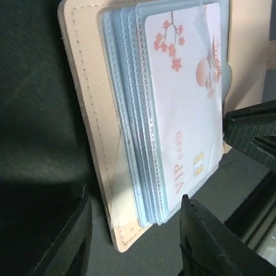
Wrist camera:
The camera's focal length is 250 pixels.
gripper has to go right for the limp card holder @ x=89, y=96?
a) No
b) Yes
a
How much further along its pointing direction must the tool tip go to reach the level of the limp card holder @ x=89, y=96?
1.0 centimeters.
